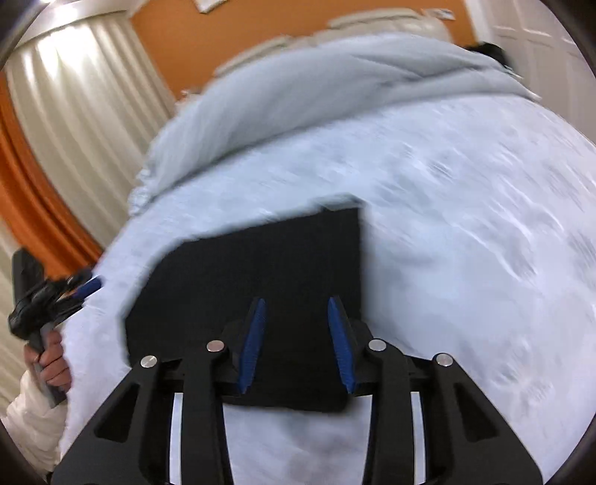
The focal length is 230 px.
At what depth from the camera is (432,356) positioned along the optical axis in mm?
137

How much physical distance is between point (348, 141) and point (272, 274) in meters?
0.376

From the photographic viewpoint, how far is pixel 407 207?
25.9 cm

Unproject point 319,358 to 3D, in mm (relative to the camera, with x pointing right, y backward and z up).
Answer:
(18, -163, -90)

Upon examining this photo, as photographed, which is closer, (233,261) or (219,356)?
(219,356)

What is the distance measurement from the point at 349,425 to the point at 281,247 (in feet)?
0.648

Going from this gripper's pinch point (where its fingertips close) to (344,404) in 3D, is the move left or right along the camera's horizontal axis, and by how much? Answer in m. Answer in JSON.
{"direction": "right", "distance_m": 0.034}

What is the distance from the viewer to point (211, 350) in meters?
0.072

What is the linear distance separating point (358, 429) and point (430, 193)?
10.90 inches

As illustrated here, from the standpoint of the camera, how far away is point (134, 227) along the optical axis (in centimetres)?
72.1

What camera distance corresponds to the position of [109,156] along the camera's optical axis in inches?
46.70

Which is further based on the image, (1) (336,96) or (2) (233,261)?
(1) (336,96)

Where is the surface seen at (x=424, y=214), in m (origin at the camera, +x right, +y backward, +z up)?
(0.151, -0.241, 0.033)

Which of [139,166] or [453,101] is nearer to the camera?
[453,101]

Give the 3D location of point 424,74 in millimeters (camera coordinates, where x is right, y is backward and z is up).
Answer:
(425, -519, 556)

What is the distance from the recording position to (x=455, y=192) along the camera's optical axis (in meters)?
0.242

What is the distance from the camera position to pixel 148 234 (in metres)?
0.578

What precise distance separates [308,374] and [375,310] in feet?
0.261

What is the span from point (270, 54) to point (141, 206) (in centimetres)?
131.1

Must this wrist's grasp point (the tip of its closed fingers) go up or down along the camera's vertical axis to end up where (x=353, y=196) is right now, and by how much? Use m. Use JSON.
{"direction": "up", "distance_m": 0.102}

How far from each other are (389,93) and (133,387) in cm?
78.3

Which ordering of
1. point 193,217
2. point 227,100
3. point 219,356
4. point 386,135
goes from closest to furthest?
point 219,356, point 386,135, point 193,217, point 227,100

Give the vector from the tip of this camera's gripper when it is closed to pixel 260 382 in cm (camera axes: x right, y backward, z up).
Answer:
(-3.1, -3.5, -8.0)

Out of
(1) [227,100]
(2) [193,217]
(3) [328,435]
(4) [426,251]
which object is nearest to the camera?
(3) [328,435]

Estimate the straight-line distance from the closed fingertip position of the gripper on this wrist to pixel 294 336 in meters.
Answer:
0.068

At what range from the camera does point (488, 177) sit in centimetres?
23.2

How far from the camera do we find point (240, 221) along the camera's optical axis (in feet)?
1.290
